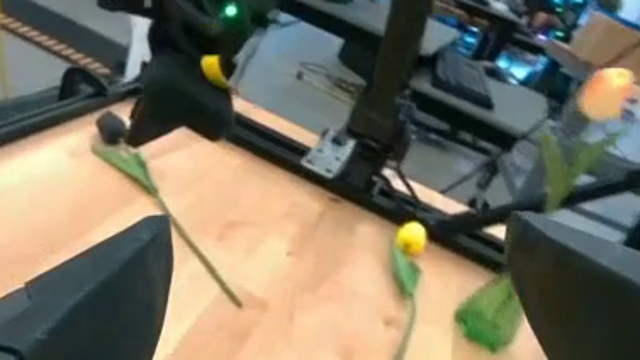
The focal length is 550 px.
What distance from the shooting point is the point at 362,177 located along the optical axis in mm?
820

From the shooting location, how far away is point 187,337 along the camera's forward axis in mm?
475

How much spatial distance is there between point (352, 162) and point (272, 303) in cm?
31.8

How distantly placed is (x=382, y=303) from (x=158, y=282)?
547 millimetres

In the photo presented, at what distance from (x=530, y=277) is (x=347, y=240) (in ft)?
2.021

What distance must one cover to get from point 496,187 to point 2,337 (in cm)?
331.1

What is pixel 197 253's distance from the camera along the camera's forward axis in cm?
57.4

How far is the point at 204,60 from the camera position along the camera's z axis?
36.3 centimetres

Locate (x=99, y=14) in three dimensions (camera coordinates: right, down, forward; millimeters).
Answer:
(-1675, -1254, 4002)

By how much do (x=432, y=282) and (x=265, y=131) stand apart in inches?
13.57

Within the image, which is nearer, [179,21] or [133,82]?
[179,21]

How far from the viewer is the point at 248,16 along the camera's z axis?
1.176 ft

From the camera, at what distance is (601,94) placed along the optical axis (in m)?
0.454

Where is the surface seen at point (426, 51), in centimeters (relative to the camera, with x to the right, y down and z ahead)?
(26.8, -32.4, 139.3)

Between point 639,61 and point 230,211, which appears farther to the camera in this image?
point 639,61

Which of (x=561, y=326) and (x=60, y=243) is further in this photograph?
(x=60, y=243)

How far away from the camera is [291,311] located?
0.557 metres

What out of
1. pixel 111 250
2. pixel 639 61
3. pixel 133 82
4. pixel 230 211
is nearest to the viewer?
pixel 111 250

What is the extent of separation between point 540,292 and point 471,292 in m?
0.653

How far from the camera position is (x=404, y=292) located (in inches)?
26.15

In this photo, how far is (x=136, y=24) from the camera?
2652mm

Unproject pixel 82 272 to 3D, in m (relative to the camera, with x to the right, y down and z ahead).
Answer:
(-0.034, 0.013, 0.077)

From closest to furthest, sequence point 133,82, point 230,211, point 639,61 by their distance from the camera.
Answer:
point 230,211 < point 133,82 < point 639,61
